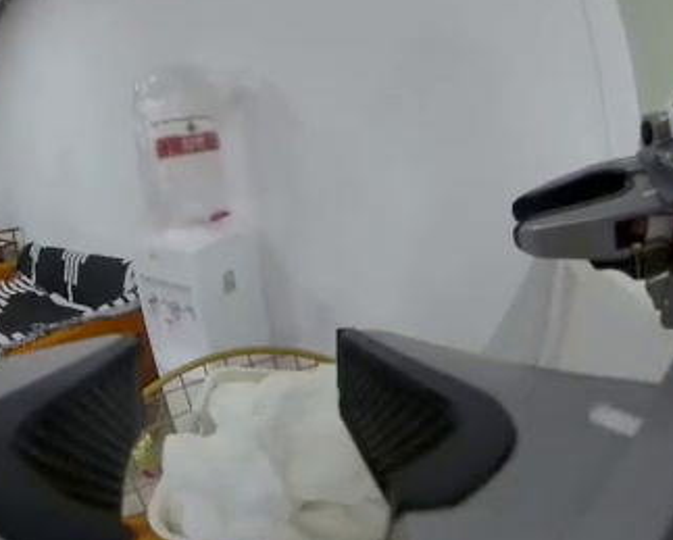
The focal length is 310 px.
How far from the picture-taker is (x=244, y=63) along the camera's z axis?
0.764m

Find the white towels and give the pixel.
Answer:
(267, 474)

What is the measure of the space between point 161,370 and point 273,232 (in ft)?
1.954

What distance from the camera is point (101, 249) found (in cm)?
131.2

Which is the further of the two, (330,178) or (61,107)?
(61,107)

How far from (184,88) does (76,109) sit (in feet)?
3.400

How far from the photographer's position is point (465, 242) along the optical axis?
0.794m

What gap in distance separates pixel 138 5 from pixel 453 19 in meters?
1.160

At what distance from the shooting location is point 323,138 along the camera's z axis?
2.607 ft

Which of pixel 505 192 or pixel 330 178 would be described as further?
pixel 330 178

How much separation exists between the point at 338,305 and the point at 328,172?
391 mm

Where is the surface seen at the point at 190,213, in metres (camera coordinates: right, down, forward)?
(-0.398, -0.145, 0.789)

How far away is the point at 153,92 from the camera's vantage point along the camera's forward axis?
2.038 ft

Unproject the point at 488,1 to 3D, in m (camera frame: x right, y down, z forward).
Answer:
(0.403, -0.573, 0.559)

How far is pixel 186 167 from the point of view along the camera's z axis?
726 millimetres

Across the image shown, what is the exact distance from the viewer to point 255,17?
0.699 m

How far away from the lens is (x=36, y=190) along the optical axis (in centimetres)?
142.7

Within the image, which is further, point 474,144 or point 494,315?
point 494,315
